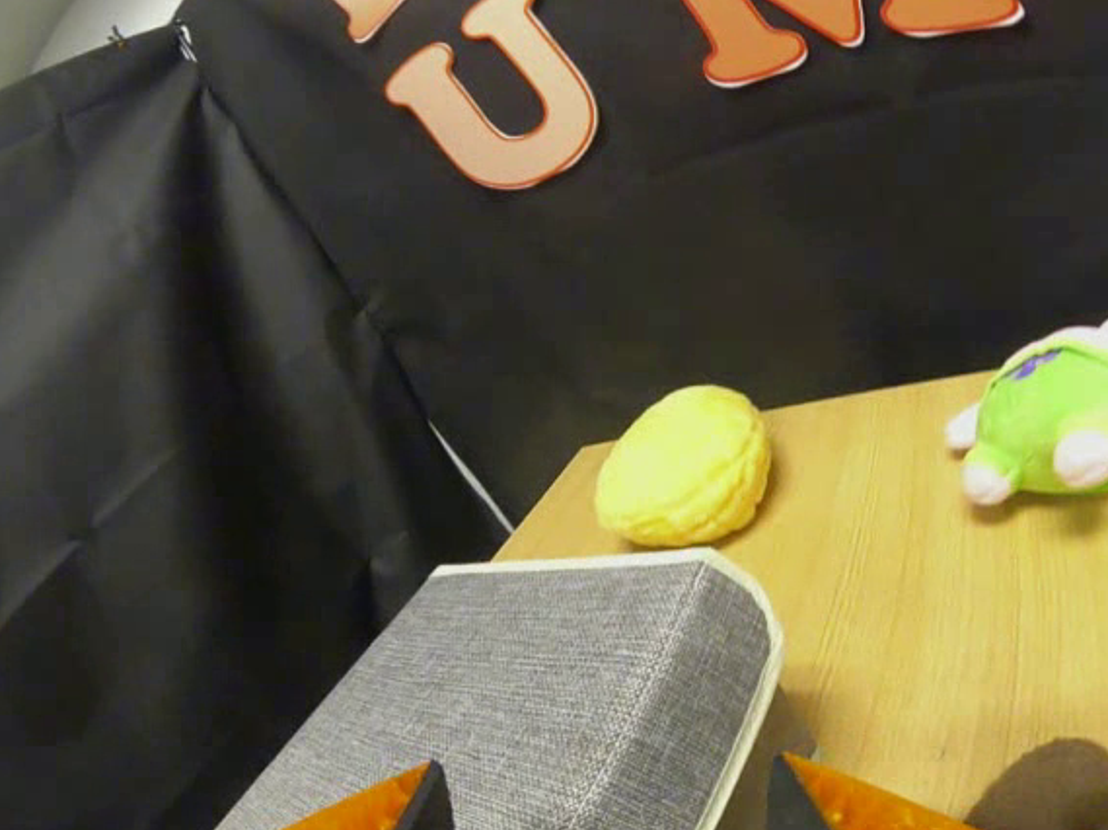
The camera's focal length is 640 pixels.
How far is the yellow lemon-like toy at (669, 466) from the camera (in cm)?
55.4
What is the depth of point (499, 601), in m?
0.308
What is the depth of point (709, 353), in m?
0.799
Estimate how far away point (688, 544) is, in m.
0.544
